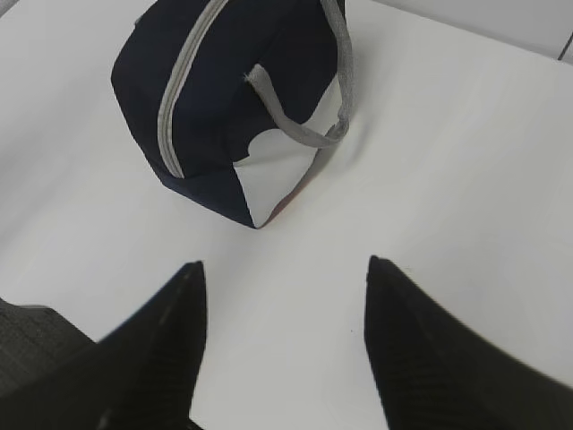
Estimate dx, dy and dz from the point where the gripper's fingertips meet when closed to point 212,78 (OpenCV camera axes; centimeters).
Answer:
(-6.1, -12.4, 24.0)

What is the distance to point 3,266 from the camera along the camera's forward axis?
0.542 meters

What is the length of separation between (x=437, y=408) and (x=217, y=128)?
325 mm

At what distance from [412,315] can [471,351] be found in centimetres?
1.4

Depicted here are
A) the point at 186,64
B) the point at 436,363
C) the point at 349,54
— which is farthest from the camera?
the point at 349,54

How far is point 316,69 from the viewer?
0.417 metres

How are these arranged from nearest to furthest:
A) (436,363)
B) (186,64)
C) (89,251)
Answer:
(436,363) < (186,64) < (89,251)

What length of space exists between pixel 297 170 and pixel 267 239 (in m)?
0.089

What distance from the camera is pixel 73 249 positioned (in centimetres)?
54.0

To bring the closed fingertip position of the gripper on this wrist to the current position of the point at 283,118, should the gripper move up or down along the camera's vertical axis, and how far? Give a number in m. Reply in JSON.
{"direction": "up", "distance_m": 0.095}

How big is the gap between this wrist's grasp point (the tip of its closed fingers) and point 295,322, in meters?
0.361

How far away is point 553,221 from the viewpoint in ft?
1.565

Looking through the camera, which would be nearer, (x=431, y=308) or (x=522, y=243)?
(x=431, y=308)

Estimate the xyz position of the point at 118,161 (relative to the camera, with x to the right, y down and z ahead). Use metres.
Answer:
(-0.228, -0.049, 0.593)

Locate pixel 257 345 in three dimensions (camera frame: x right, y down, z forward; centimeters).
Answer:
(-3.3, 15.4, 46.0)

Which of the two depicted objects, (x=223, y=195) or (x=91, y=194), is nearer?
(x=223, y=195)

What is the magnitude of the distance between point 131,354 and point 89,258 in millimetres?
504

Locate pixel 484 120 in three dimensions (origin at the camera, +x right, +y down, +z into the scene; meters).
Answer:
(0.242, -0.096, 0.545)

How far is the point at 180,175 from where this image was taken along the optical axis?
0.433 meters

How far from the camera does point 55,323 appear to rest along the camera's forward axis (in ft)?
1.637

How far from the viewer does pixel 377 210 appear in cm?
51.1

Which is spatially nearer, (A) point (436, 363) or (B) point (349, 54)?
(A) point (436, 363)

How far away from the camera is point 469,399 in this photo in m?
0.062

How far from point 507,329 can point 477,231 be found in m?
0.105

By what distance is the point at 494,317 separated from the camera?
441 millimetres

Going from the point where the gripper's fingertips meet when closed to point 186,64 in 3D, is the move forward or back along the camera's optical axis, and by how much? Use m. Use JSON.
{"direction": "forward", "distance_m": 0.241}

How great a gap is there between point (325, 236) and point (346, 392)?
0.165m
